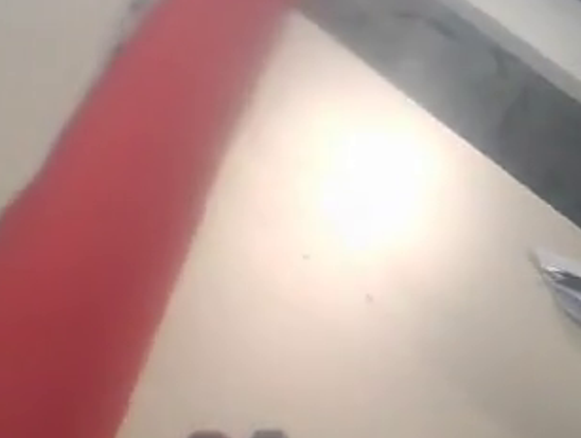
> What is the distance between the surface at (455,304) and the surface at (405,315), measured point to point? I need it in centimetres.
5 cm
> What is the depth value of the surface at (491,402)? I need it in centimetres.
56 cm
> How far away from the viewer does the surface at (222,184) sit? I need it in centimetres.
62 cm
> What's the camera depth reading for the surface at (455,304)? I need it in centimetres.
63 cm
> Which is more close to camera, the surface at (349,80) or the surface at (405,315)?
the surface at (405,315)
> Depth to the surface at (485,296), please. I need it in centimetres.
66 cm
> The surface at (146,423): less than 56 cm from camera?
yes
